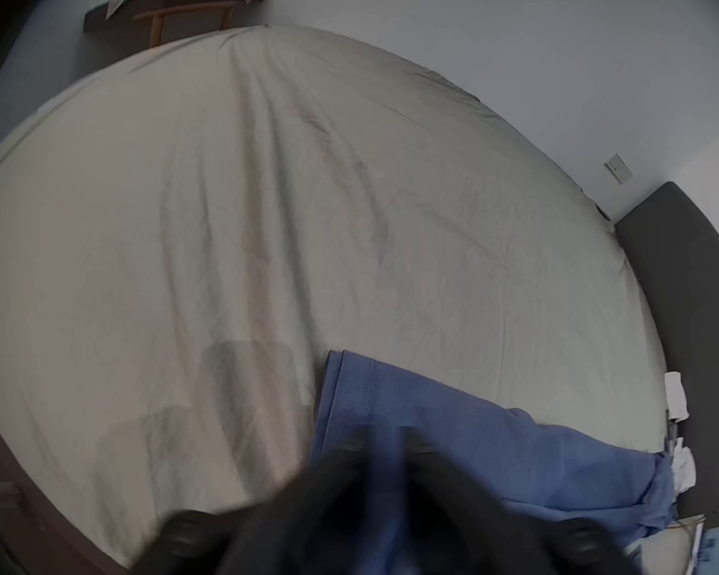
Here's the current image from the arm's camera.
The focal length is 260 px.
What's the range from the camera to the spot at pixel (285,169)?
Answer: Roughly 22.6 centimeters.
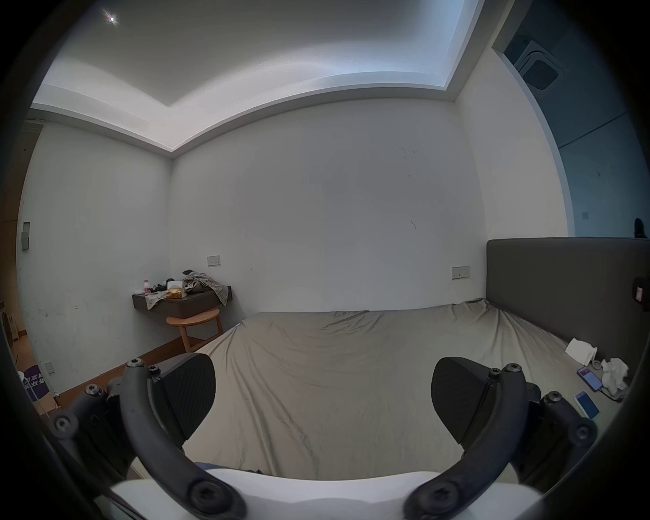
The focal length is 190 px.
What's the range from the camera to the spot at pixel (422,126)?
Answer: Roughly 125.5 centimeters.
